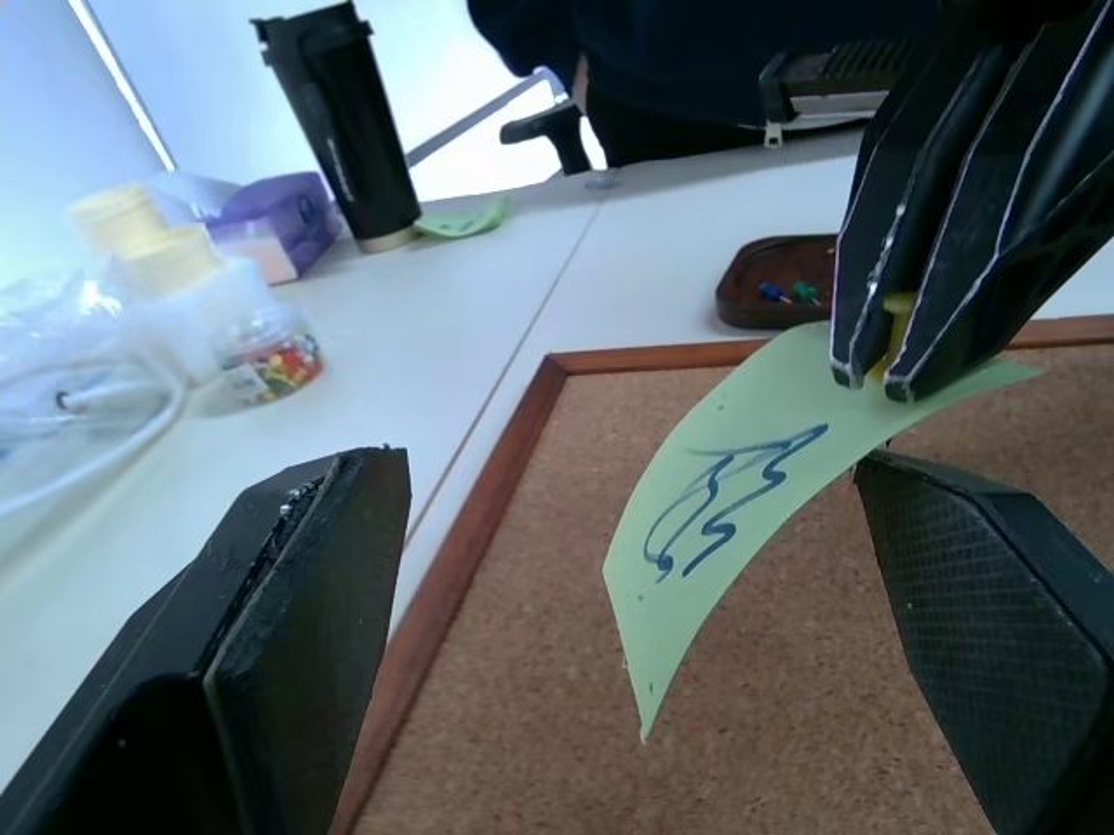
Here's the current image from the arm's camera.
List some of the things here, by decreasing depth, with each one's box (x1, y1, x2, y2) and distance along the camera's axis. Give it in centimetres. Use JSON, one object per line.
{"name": "purple tissue box", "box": [207, 172, 339, 284], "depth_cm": 61.1}
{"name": "black tumbler", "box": [252, 2, 421, 252], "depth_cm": 53.5}
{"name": "white cable", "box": [0, 357, 186, 518], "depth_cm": 43.4}
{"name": "clear plastic jar", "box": [212, 304, 322, 405], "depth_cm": 41.3}
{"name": "brown wooden tray", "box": [715, 235, 836, 331], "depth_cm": 38.6}
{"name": "clear plastic bag", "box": [0, 259, 185, 560], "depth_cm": 38.3}
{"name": "cork board", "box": [355, 346, 1114, 835], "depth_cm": 17.4}

